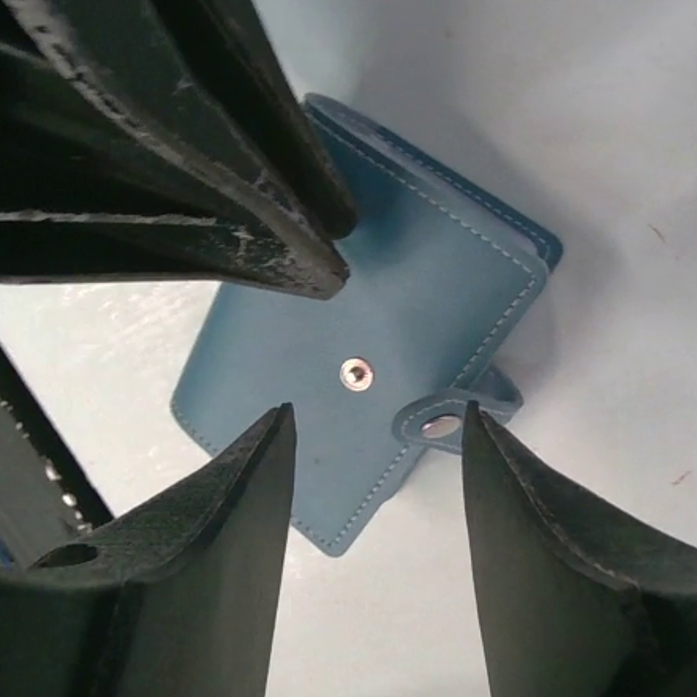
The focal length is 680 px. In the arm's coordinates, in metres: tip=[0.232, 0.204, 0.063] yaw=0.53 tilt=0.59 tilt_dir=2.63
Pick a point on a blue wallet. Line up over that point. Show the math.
Blue wallet: at (375, 356)
Spot straight below the gripper: (411, 372)
Offset right in the picture ≈ -0.010 m
Offset up in the picture ≈ 0.002 m
Picture right, in the arm's axes = (cos(yaw), sin(yaw)) = (cos(0.53), sin(0.53)) = (0.863, 0.506)
Picture up, in the arm's axes = (-sin(yaw), cos(yaw)) = (-0.506, 0.863)
Move = offset right × picture right + offset up × picture up = -0.010 × (0.863, 0.506) + 0.002 × (-0.506, 0.863) = (-0.010, -0.003) m
Goal = tip + move = (0.232, 0.204) + (-0.010, -0.003) = (0.222, 0.201) m
Length of the move = √((-0.010)² + (-0.003)²) = 0.010 m
Lined up already (within 0.02 m)? 0.010 < 0.02, so yes
